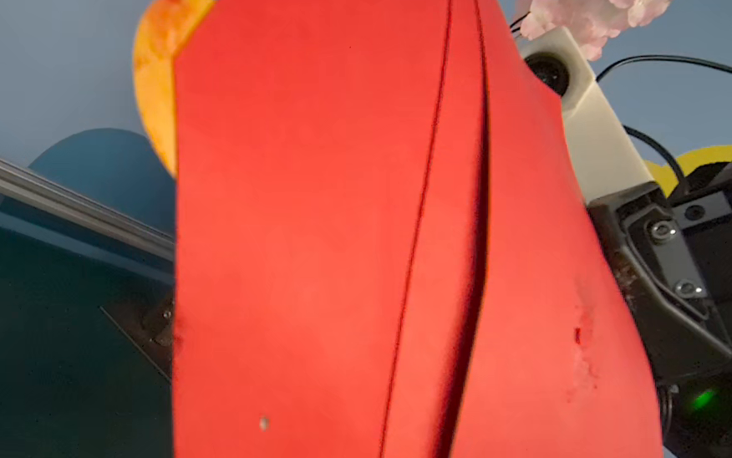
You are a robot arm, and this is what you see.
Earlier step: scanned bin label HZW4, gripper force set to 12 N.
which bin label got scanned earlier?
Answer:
The scanned bin label was HZW4.
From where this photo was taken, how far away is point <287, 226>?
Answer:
8.7 cm
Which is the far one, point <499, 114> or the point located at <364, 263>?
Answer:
point <499, 114>
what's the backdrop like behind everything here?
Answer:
It's a plain, dull blue-grey background.
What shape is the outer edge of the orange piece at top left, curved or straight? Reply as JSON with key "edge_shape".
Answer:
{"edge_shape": "curved"}
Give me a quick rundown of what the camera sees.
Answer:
A big red sheet-like object with a long dark slit or fold fills most of the view. To its right there's a pale bracket, black hardware with screws, dark cables and a small green light, with pink flowers at the top. A dark teal panel with a metallic edge is on the left.
